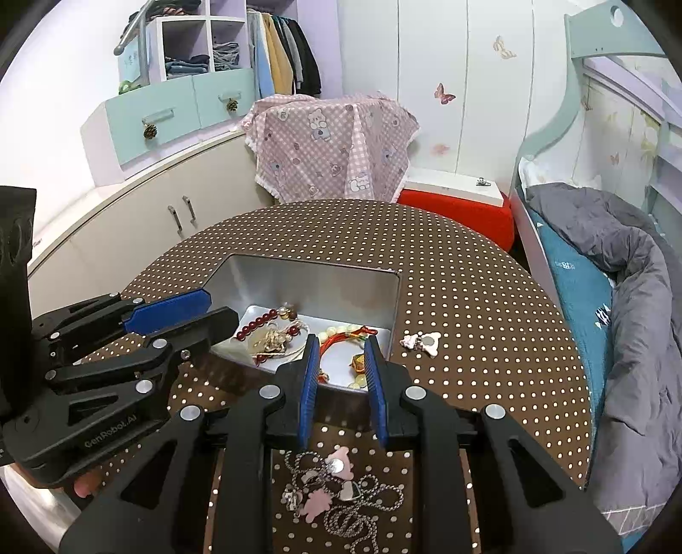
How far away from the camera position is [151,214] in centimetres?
63.4

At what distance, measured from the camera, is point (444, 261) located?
291mm

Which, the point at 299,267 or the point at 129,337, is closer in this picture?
the point at 299,267

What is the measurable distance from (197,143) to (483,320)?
3.425 feet

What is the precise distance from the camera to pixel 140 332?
0.118 metres

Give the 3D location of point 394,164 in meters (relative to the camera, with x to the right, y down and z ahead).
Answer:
(0.270, -0.559, 1.199)

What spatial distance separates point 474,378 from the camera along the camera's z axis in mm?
180

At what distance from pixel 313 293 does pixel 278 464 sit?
0.444 ft

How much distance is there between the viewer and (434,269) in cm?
28.1

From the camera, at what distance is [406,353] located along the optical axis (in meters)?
0.204

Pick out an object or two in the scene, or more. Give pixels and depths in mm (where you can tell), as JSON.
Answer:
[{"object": "dotted table", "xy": [489, 307], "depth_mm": 234}, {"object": "metal tin", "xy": [385, 307], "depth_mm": 202}, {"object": "chain necklace", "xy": [362, 512]}]

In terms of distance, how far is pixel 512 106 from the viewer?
100.1cm

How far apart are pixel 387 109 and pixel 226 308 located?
1.228 metres

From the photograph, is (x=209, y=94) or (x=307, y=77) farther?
(x=307, y=77)

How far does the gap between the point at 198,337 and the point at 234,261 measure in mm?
110

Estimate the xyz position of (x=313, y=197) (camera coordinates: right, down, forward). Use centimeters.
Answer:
(-10.9, -33.0, 104.5)

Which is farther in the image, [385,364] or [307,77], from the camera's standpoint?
[307,77]

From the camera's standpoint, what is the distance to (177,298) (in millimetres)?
137
